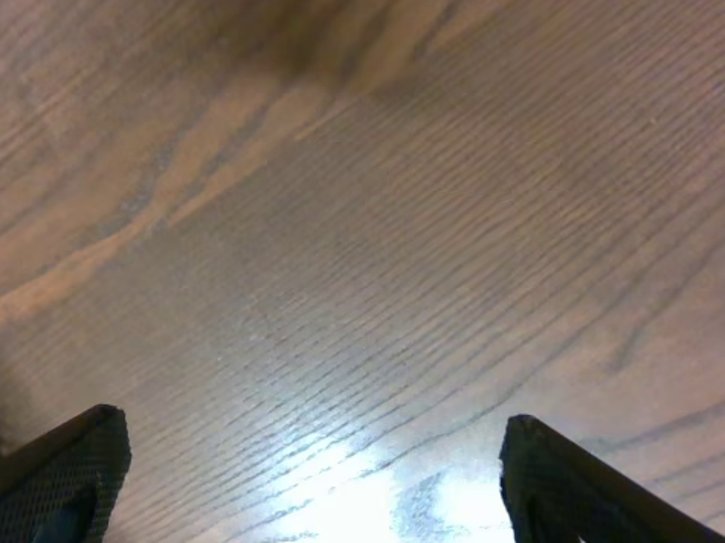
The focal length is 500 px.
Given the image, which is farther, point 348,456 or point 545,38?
point 348,456

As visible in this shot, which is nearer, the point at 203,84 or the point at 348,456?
the point at 203,84

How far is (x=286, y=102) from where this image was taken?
24.0 centimetres

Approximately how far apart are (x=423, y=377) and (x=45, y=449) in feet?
0.670

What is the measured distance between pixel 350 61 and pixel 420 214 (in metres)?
0.081

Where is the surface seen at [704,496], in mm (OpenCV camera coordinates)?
(168, 111, 263)

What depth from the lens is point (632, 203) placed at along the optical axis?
24.7cm

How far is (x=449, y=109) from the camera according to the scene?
9.50 inches

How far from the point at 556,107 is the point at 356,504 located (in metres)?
0.222

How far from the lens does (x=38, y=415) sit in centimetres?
25.5

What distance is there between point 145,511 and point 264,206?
0.180 meters

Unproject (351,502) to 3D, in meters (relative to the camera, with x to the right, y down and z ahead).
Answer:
(-0.006, 0.122, 0.262)

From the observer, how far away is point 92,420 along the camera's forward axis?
0.261 feet

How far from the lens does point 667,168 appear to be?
0.246 meters

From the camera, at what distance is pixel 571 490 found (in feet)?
0.241

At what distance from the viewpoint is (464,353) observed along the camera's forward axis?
254 millimetres

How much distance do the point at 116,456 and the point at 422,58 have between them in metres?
0.216

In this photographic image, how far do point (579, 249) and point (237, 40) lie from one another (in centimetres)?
19.5

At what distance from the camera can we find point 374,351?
0.831 ft

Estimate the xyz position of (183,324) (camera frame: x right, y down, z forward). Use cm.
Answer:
(-9.3, 2.7, 25.1)
